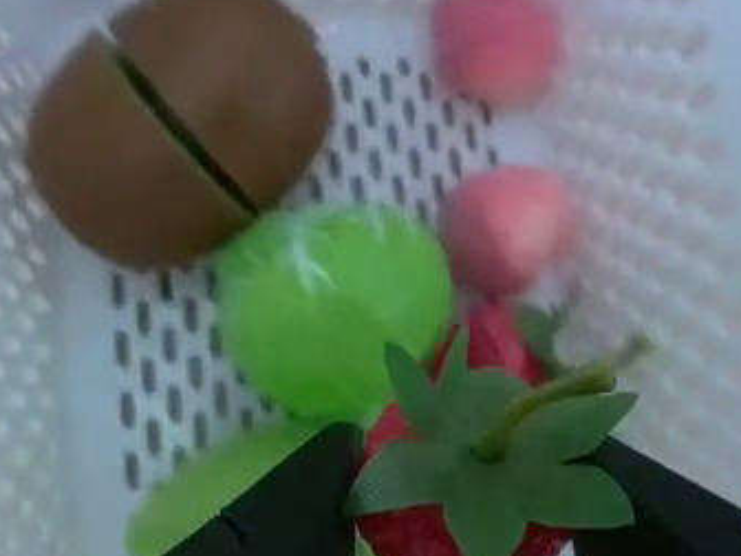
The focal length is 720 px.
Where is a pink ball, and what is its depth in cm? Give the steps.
Location: (495, 14)
Edge pixels: (435, 40), (561, 40)
Span in pixels = 561 - 435 = 126 px
Real span ≈ 3.2 cm
Distance from the camera = focal length × real span / span in pixels = 720 × 3.2 / 126 = 18.3 cm
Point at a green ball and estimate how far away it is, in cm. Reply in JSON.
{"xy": [334, 274], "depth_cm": 13.6}
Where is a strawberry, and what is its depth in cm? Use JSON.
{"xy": [475, 495], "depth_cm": 8.2}
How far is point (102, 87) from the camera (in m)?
0.13
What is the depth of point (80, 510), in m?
0.16
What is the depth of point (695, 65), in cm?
14.1
